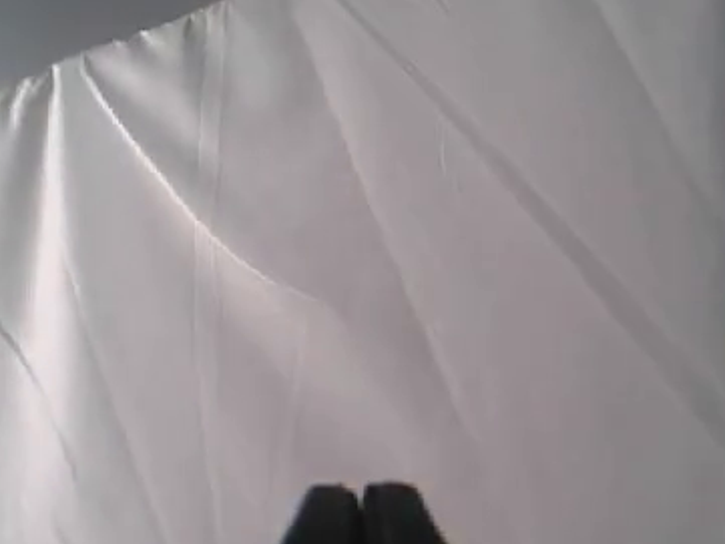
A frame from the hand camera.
Query: Is the point at <627, 171> nearer than 49 inches to the camera or not?
Result: Yes
Query: I'd like to know the distance between the point at <667, 21> and the point at <316, 143>. Use inches.
Result: 13.2
Query: camera to the point at <276, 408> distance pls
Use inches.
Result: 34.6
Query: Is the camera more than 50 inches away from the point at <179, 506>?
Result: No
Query: In this picture, how far from the camera is the point at <667, 21>? Use inches.
Result: 34.7
Query: What is the depth value of the point at <316, 143>? Use inches.
Result: 37.2
